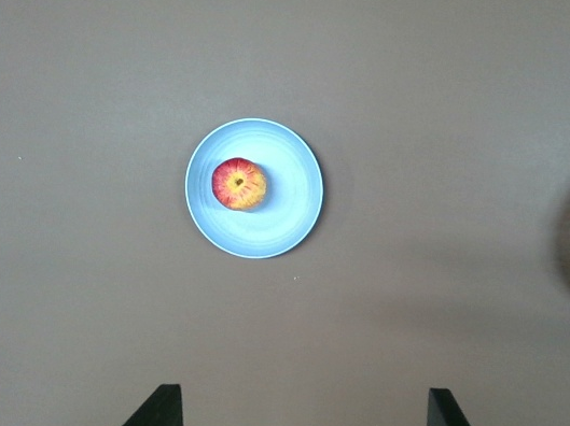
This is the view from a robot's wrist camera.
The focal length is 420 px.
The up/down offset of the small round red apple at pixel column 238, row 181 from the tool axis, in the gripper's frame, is 12.7 cm up.
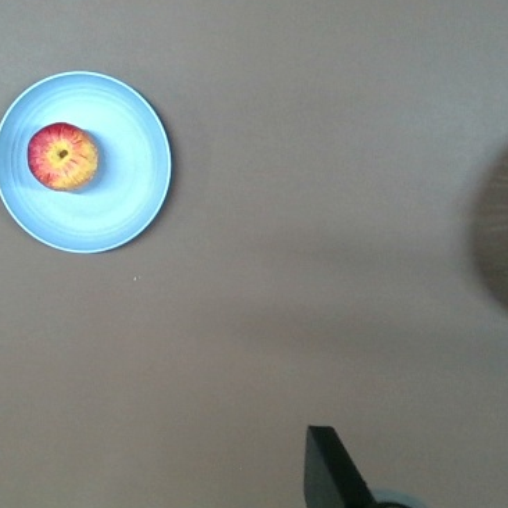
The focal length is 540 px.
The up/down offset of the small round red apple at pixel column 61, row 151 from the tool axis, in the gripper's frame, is 13.4 cm up.
